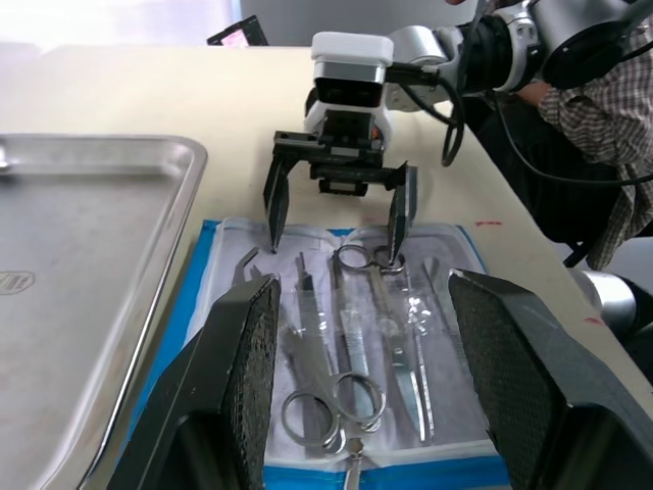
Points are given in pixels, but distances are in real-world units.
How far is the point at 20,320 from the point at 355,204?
0.749 ft

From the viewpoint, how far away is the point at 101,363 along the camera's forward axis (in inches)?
7.97

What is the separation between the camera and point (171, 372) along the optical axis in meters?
0.063

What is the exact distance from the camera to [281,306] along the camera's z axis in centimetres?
22.7

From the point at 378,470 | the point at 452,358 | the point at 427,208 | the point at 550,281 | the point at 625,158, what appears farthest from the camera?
the point at 625,158

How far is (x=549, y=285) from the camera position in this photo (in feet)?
0.823

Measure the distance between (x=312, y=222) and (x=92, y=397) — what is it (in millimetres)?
173

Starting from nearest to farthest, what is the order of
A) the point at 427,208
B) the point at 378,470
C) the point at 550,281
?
the point at 378,470 < the point at 550,281 < the point at 427,208

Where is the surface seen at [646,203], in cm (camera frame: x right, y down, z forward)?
(64.1, -8.6, 79.3)

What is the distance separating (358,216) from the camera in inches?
11.86

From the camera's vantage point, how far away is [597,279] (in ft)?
1.302

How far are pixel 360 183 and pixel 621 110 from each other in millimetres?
680

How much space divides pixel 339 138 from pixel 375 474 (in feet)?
0.668

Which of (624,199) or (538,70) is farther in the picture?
(624,199)

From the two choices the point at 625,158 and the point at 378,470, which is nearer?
the point at 378,470

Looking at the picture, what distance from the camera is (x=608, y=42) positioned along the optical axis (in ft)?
0.973

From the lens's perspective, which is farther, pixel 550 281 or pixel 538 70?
pixel 538 70

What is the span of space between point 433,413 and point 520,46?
0.289 m

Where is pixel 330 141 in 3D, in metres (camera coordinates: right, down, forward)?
(0.002, -0.072, 0.276)

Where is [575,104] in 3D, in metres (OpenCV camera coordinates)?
(0.484, -0.277, 0.769)

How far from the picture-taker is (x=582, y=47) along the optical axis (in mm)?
300

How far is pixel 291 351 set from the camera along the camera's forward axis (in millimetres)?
203

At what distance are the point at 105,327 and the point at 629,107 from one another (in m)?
0.872
